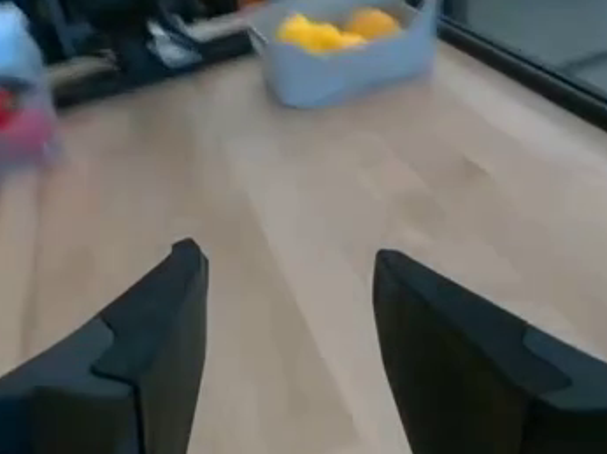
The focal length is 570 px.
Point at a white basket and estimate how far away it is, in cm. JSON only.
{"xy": [313, 79], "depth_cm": 60.0}
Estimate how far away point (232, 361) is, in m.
0.357
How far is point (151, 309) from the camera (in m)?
0.077
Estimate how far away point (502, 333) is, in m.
0.073
